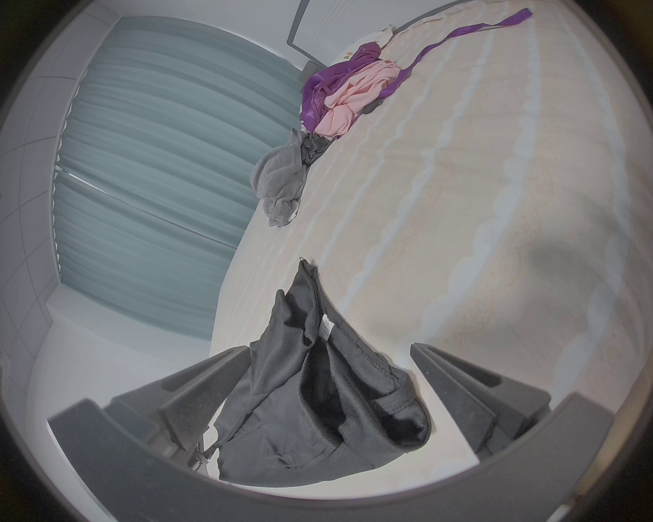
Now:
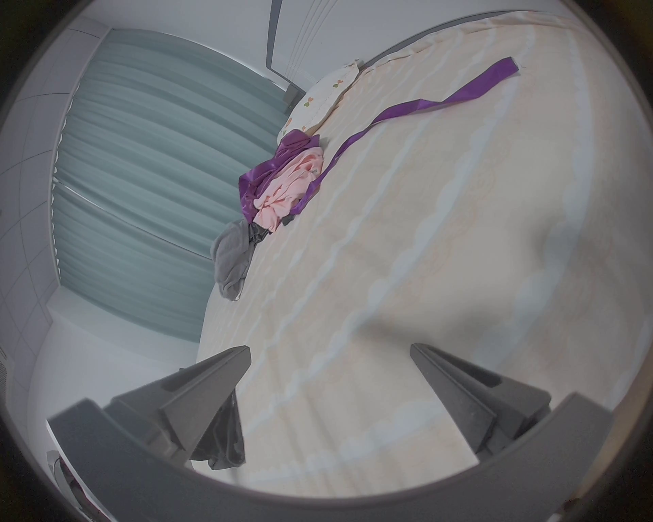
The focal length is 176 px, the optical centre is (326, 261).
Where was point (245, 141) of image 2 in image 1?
[262, 117]
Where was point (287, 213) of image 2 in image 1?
[374, 98]
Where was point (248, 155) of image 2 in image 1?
[265, 132]
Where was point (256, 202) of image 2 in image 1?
[328, 99]
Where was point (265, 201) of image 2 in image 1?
[341, 95]
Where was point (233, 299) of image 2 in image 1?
[284, 220]
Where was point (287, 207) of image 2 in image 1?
[374, 92]
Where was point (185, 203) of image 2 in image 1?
[198, 182]
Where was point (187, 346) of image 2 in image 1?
[195, 343]
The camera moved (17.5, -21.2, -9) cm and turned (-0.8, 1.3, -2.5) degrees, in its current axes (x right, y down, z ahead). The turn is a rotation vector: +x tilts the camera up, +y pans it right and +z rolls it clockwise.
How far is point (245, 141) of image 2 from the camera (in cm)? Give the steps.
In image 1: (262, 117)
Lens distortion: too large to triangulate
Depth by eye ~ 119.5 cm
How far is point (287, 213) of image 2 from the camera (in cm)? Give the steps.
In image 1: (374, 98)
Lens distortion: too large to triangulate
Depth by eye ~ 33.9 cm
